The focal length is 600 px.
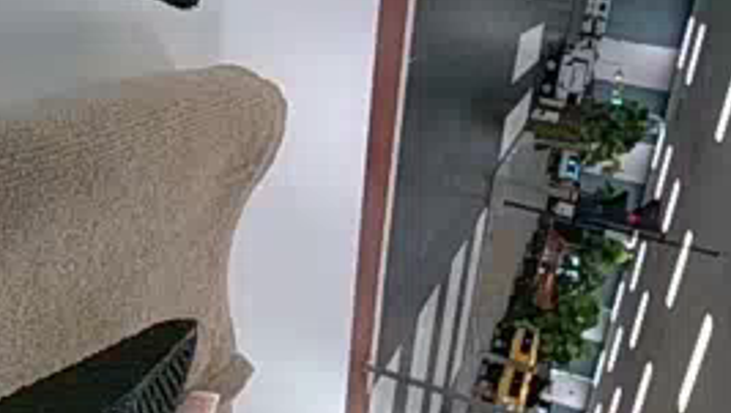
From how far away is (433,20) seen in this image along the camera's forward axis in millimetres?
3388

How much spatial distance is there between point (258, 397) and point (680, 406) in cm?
754.9

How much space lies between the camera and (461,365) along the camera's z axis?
7116 mm

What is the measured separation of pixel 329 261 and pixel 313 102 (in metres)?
0.159

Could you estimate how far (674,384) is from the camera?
23.391ft

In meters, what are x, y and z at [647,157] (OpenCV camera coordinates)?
(6.105, -1.048, 12.171)

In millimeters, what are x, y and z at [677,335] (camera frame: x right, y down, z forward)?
(4064, 1692, 7411)

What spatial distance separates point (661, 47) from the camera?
1240.5cm

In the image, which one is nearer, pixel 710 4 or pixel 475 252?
pixel 475 252

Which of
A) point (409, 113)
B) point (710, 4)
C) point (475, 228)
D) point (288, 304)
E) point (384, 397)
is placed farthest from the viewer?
point (710, 4)

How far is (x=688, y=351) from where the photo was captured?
22.440ft

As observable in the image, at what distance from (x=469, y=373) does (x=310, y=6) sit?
26.110 feet

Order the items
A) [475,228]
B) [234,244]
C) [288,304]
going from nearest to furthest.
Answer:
[234,244], [288,304], [475,228]

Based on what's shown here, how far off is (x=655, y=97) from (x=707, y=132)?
4.687 meters

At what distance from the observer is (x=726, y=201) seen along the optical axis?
662.1cm

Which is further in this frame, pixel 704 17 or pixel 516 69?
pixel 704 17

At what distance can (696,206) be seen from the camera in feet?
26.818

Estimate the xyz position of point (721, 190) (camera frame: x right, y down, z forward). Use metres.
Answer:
(4.460, -0.189, 6.948)

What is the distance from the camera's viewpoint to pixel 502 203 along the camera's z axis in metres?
6.937

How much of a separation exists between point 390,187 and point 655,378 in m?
6.594

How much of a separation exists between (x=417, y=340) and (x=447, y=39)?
2.492 meters

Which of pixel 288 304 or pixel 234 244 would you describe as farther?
pixel 288 304

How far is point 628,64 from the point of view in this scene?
12768 millimetres
